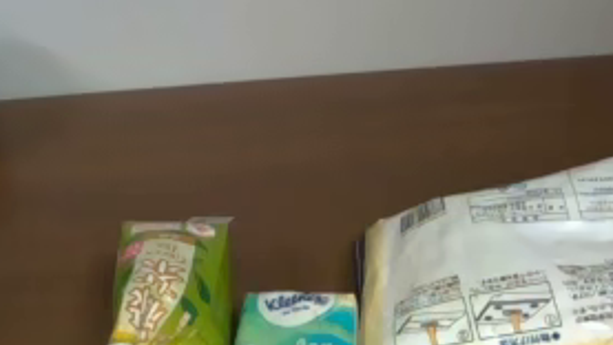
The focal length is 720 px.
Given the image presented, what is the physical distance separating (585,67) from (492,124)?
0.445ft

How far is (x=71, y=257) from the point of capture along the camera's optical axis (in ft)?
1.364

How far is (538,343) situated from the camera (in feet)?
0.931

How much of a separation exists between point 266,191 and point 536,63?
29.6cm

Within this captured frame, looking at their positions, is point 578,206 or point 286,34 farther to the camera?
point 286,34

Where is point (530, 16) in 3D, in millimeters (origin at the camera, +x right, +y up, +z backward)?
(185, 131, -627)

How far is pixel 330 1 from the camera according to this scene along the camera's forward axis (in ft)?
1.977

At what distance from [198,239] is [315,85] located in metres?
0.298

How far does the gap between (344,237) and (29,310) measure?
0.183m

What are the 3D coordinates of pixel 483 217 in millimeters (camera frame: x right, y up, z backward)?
(79, -20, -340)

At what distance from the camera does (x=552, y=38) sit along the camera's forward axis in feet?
2.097

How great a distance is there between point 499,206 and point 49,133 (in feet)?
1.194

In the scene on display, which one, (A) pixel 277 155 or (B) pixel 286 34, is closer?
(A) pixel 277 155

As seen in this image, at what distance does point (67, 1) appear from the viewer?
580 millimetres

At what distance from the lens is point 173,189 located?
1.576 feet

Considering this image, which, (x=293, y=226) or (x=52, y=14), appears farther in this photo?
(x=52, y=14)

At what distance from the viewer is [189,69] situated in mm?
622

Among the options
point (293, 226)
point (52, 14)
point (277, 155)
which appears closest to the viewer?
point (293, 226)

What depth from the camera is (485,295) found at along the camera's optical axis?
0.302 m

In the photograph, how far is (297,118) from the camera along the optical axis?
0.564 m

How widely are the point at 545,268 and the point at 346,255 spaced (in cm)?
13.1

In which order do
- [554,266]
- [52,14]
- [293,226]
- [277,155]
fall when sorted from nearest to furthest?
[554,266] < [293,226] < [277,155] < [52,14]

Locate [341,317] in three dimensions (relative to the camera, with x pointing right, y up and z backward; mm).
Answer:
(14, -63, -320)
